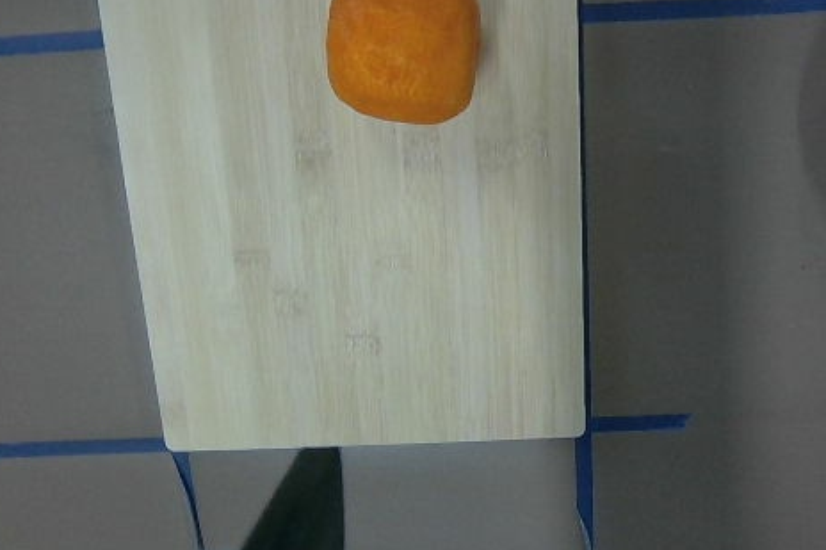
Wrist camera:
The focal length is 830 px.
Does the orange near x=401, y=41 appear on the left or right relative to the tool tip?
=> My answer: left.
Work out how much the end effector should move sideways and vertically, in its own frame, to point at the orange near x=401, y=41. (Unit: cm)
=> You'd move 6.5 cm left and 9.8 cm up.
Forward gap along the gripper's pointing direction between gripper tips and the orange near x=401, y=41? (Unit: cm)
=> Roughly 20.7 cm ahead of the tips.
